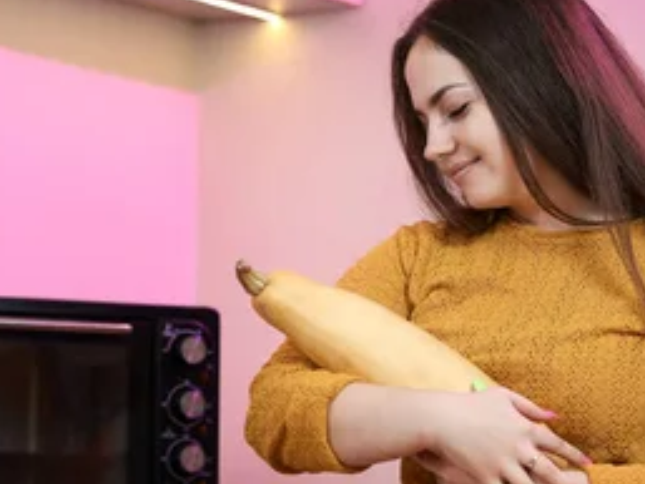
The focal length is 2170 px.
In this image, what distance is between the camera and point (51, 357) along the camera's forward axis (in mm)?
2852

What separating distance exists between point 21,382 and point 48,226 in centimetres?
68

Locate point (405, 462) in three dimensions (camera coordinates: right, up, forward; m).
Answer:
(0.07, -0.19, 1.83)

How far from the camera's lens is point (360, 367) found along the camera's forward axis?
1.75 metres

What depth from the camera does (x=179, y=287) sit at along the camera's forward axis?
12.3ft

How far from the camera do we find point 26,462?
282 centimetres

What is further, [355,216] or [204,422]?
[355,216]

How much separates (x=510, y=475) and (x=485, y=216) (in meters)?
0.36

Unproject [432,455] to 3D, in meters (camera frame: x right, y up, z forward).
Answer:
(0.09, -0.17, 1.70)

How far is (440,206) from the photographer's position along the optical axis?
193cm

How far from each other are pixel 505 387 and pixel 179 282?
77.3 inches

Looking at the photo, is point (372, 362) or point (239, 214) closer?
point (372, 362)

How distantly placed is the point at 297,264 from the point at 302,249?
29 mm

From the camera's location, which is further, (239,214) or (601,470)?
(239,214)

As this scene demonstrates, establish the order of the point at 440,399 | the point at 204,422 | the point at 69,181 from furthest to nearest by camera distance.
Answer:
the point at 69,181 → the point at 204,422 → the point at 440,399

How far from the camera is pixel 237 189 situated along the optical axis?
373 cm

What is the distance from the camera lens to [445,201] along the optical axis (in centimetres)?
193

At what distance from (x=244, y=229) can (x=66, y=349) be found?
88 cm

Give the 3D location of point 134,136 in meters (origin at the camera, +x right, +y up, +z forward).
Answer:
(-0.32, 0.18, 3.65)

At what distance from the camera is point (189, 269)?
3.76 meters

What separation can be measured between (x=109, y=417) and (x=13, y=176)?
26.5 inches

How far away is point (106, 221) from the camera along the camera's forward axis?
11.8 ft

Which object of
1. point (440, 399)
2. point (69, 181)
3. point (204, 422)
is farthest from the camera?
point (69, 181)
